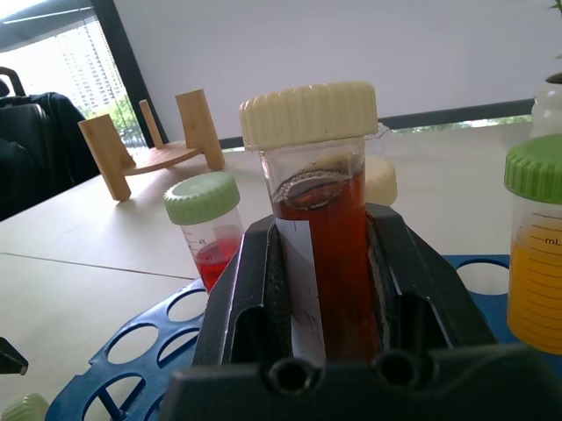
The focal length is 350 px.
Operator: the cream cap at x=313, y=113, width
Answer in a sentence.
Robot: For the cream cap at x=313, y=113, the width is 1.2 cm.
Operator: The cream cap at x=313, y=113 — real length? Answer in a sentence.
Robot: Measured along its longest side, the cream cap at x=313, y=113 is about 3.0 cm.
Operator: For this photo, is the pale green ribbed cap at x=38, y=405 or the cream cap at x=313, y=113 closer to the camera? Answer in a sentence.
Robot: Of the cream cap at x=313, y=113 and the pale green ribbed cap at x=38, y=405, the one nearer the lens is the cream cap.
